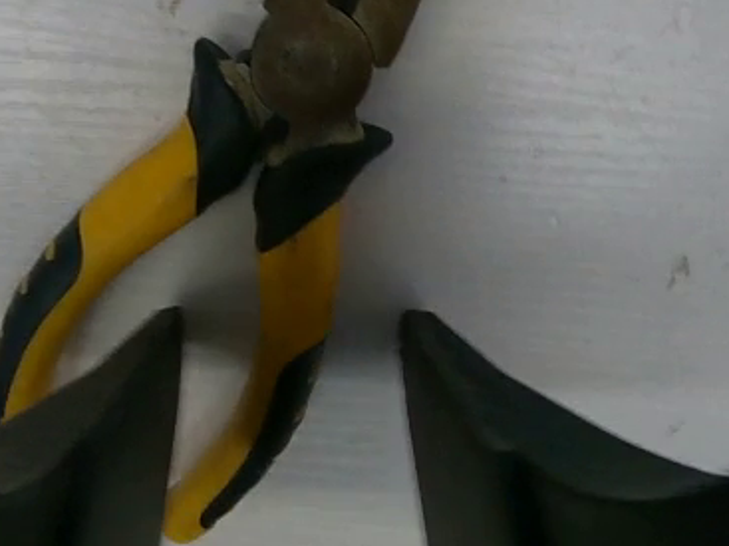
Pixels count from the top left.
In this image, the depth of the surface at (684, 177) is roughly 138 mm.
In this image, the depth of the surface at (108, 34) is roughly 121 mm.
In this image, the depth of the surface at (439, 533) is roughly 118 mm.
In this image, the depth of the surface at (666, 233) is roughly 143 mm.
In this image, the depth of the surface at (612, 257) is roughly 145 mm.
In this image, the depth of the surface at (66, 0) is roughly 118 mm.
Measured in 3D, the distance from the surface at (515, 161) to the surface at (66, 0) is 79 mm.
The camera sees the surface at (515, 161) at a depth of 135 mm.
